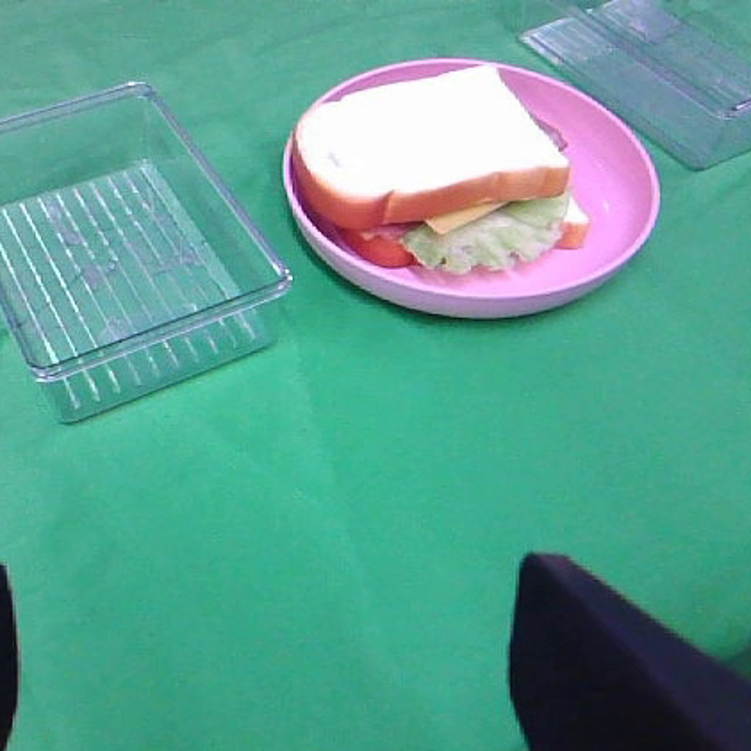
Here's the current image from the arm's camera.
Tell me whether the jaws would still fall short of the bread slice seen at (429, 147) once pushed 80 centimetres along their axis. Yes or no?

no

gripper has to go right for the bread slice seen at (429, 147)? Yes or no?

yes

